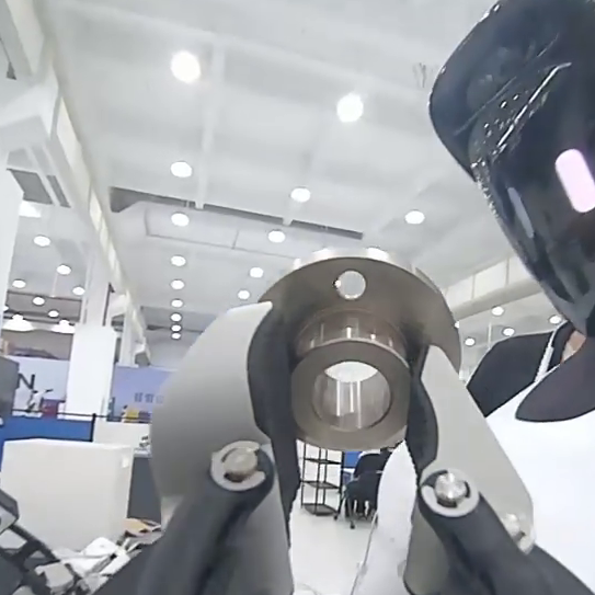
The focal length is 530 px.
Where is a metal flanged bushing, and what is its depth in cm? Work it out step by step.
Pixel: (359, 317)
Edges: (343, 252), (393, 441)
Size in the image = sqrt((393 - 343)^2 + (441 - 252)^2) = 196 px
Physical size ≈ 5.2 cm
Depth = focal length * physical size / size in the image = 530 * 5.2 / 196 = 14.1 cm
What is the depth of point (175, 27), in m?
4.746
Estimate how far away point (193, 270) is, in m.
8.167
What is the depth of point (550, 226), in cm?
33.5
